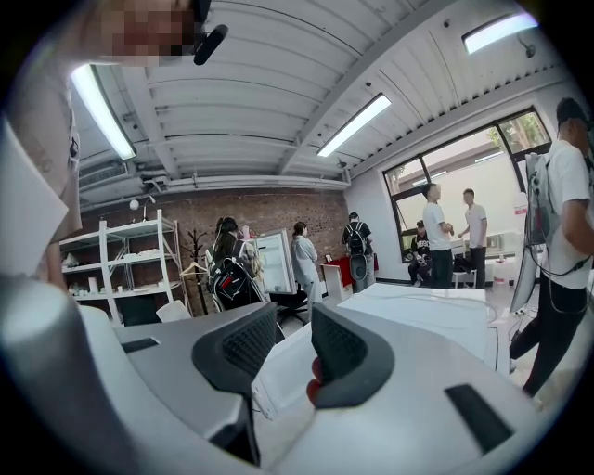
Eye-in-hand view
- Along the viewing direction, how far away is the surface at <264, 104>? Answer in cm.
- roughly 129.8cm
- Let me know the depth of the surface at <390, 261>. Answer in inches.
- roughly 117.8in
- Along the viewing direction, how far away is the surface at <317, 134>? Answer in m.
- roughly 1.986m
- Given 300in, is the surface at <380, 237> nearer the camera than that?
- yes
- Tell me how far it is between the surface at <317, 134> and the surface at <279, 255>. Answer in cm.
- roughly 197.0cm
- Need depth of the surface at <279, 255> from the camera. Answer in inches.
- roughly 69.3in
